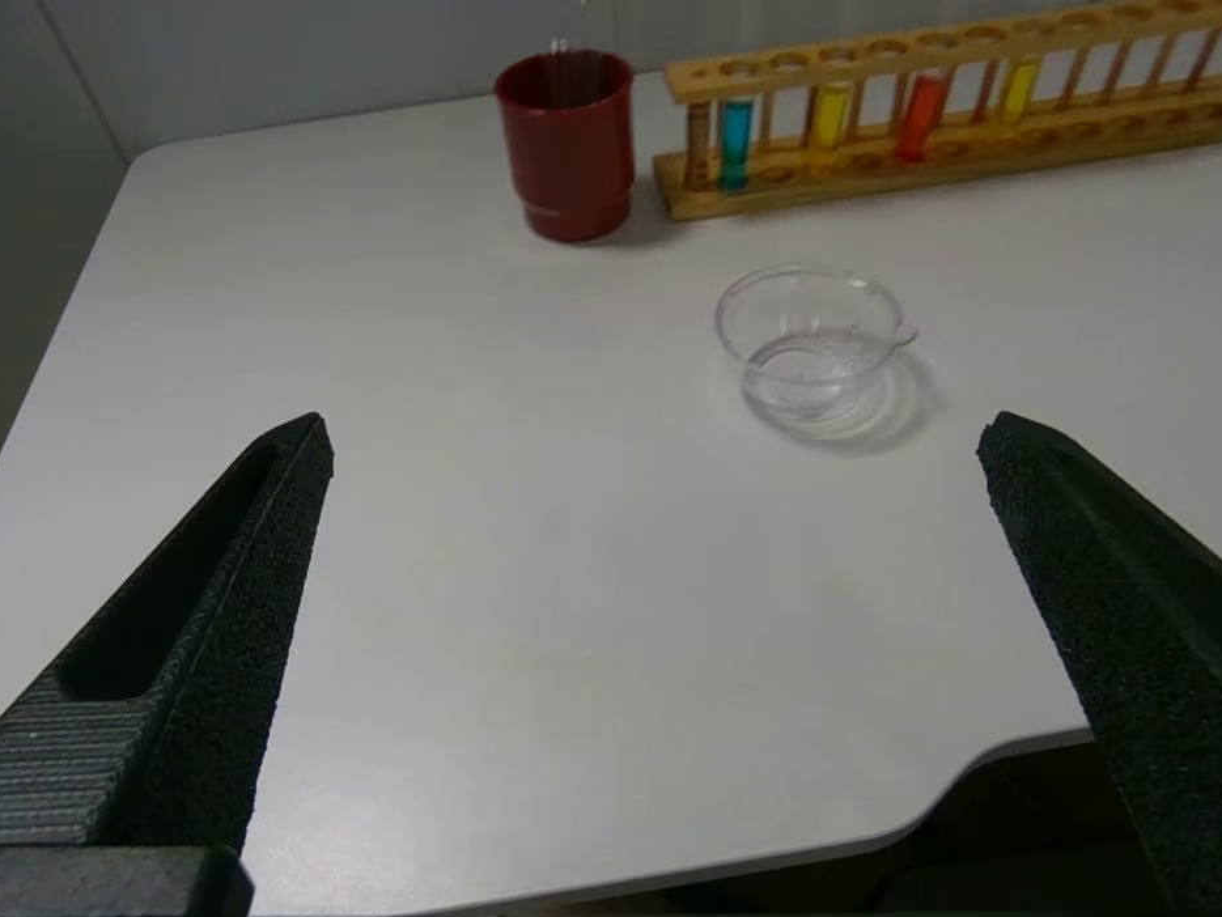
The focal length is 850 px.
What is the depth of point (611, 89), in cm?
50.9
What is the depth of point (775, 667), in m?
0.330
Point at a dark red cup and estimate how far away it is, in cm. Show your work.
Position in the image: (581, 132)
Edges: (559, 54), (583, 239)
Apparent size = √((583 - 559)² + (239 - 54)²) = 187 px
Actual size ≈ 11.1 cm
Distance from the camera = focal length × actual size / apparent size = 850 × 11.1 / 187 = 50.5 cm
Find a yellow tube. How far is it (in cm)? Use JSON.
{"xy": [1023, 67], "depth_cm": 49.9}
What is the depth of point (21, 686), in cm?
35.5
